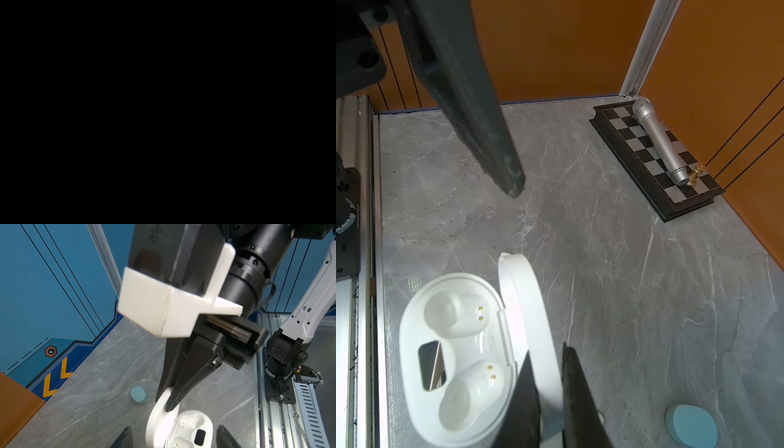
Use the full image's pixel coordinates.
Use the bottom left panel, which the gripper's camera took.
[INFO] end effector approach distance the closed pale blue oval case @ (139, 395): 0.30 m
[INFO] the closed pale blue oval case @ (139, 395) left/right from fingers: 0.12 m left
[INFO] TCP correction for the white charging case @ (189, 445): 0.01 m right and 0.05 m down
